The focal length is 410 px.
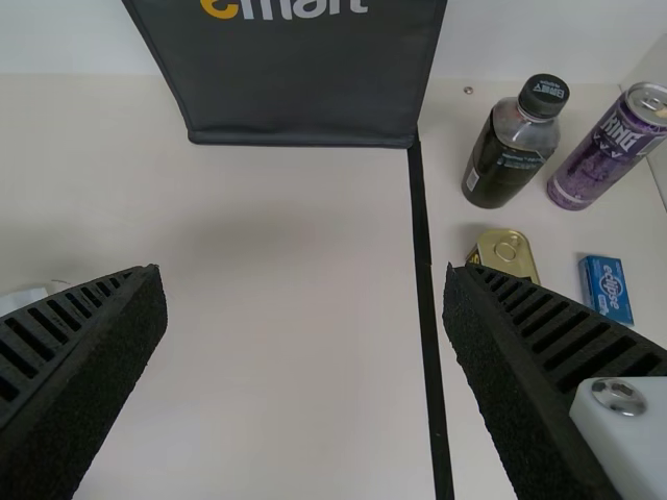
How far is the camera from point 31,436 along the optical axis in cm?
6.1

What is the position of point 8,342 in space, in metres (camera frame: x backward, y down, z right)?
(-0.075, 0.017, -0.061)

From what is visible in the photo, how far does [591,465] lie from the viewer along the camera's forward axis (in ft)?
0.185

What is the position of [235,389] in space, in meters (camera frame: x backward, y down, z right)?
(-0.413, 0.141, -0.101)

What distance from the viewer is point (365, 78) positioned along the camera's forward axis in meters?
0.442

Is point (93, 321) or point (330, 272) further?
point (330, 272)

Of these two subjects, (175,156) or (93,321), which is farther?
(175,156)

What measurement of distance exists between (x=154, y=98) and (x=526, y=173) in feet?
1.627

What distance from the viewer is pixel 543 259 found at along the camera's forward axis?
478 mm

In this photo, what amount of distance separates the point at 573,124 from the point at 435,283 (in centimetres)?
32.6

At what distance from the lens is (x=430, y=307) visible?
45.2cm

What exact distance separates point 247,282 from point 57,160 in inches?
12.20

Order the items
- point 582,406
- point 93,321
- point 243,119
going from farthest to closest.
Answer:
point 243,119
point 93,321
point 582,406

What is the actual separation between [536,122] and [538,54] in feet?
0.807

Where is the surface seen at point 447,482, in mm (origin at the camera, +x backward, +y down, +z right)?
(-381, 219, 106)

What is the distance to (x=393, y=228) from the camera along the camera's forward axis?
49.2 centimetres

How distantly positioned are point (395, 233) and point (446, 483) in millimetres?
264

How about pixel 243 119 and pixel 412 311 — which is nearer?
pixel 412 311

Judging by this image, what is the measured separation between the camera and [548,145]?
0.398 metres

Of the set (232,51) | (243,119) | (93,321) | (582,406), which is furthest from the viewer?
(243,119)

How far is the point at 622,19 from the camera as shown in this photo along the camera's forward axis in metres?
0.511

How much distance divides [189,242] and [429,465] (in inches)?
13.81

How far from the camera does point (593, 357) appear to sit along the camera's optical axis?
0.240 feet
